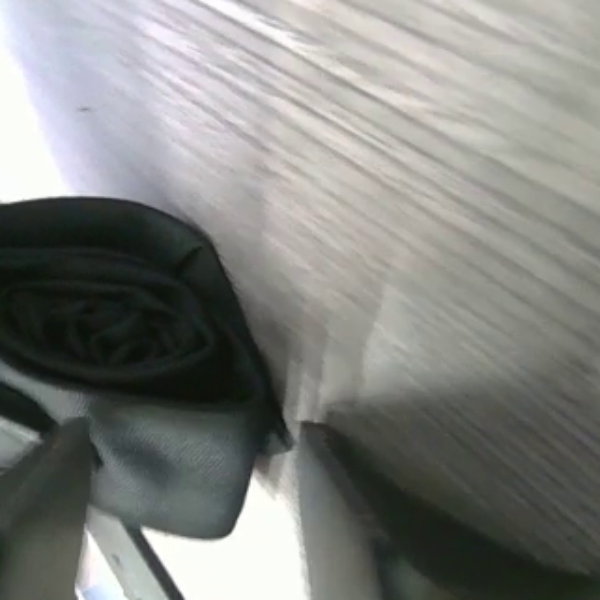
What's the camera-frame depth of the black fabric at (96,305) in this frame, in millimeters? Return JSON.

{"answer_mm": 168}

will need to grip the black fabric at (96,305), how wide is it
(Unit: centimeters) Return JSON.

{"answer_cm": 4.7}

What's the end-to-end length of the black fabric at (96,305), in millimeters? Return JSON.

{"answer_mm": 85}

